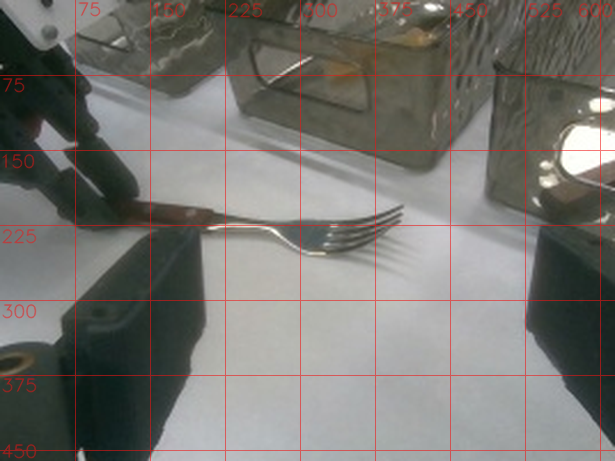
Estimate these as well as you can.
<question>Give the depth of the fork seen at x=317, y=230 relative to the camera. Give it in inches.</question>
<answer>10.2</answer>
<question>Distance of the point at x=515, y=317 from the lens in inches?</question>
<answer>8.3</answer>
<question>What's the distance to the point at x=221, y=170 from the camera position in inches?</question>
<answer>12.3</answer>
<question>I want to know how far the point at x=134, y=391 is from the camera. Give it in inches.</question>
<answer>2.7</answer>
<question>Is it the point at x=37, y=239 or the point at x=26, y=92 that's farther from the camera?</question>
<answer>point at x=37, y=239</answer>
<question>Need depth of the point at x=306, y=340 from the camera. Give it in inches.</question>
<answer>8.7</answer>
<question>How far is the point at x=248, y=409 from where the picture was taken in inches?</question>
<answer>8.0</answer>
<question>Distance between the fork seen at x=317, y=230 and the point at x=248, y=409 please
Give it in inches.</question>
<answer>3.8</answer>
